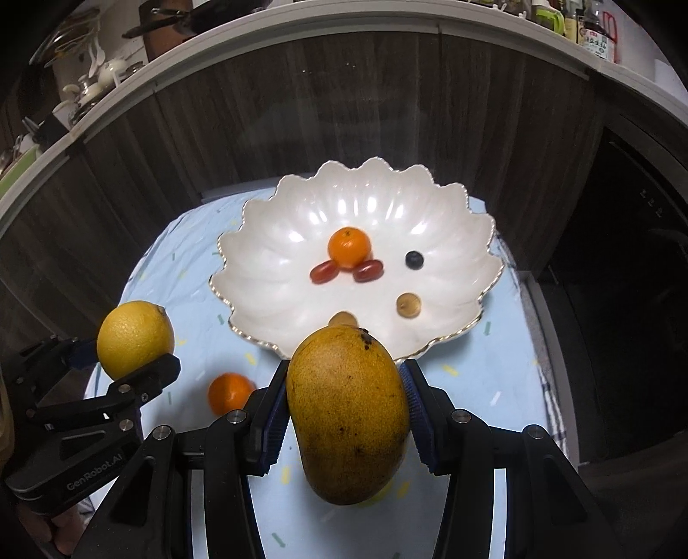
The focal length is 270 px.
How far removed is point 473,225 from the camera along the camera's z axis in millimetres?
247

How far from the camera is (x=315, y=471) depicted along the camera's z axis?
8.3 centimetres

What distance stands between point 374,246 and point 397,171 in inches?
4.25

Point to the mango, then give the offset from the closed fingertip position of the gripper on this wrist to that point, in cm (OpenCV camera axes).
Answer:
(348, 413), offset (-0.1, 0.3, -4.6)

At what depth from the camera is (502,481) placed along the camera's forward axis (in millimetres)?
148

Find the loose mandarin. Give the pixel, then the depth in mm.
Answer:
(229,391), 196 mm

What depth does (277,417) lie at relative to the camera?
0.081 metres

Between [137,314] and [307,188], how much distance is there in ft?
0.877

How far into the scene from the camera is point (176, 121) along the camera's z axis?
15.88 inches

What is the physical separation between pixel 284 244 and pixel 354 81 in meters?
0.343

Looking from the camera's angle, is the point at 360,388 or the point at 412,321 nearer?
the point at 360,388

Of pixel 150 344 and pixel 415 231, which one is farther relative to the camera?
pixel 415 231

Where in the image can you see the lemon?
[136, 339]

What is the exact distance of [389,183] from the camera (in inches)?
12.57

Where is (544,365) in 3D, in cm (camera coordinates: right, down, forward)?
(61.6, 21.9, 64.1)

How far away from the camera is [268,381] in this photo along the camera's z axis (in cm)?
23.2

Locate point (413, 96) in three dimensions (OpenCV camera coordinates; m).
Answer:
(0.124, -0.373, 0.382)

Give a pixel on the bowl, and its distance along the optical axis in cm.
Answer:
[266, 275], 28.8 cm

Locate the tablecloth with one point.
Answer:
(494, 378)

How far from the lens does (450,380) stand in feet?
0.688

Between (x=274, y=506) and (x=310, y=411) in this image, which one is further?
(x=274, y=506)

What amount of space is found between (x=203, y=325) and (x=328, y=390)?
0.248 metres
